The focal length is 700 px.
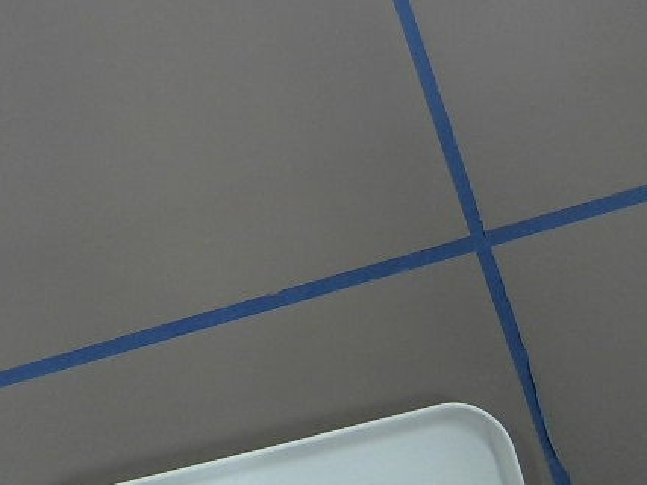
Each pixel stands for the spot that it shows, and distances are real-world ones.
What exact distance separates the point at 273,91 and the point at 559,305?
22.6 centimetres

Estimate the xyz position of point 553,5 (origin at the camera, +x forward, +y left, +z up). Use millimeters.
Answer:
(469, -151, 156)

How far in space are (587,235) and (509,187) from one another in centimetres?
5.5

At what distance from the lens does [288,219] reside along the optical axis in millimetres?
451

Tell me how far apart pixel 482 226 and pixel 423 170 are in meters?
0.051

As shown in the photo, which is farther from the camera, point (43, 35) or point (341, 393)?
point (43, 35)

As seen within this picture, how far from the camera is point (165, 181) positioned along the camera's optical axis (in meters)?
0.454

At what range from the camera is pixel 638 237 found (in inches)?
17.69

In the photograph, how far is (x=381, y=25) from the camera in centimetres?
46.8

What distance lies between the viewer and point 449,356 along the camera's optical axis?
0.440 meters

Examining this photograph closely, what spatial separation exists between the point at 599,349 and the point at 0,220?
0.387m

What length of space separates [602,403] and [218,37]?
0.334 m

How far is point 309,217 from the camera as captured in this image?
45.1 centimetres

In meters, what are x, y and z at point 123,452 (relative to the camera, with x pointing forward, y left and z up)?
(0.432, 0.124, -0.130)

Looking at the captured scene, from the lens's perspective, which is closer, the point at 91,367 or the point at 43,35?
the point at 91,367

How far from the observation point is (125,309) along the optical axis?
0.443 meters

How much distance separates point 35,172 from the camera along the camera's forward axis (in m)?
0.455

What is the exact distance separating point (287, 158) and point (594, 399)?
0.782 ft

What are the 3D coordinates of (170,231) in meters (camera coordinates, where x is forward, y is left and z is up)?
(0.450, 0.099, 0.007)

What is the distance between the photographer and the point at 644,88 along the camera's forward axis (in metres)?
0.462
